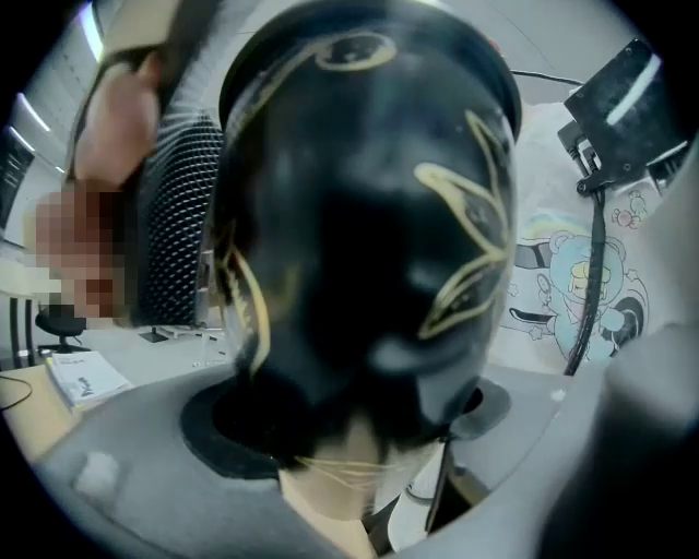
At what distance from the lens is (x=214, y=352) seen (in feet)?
6.504

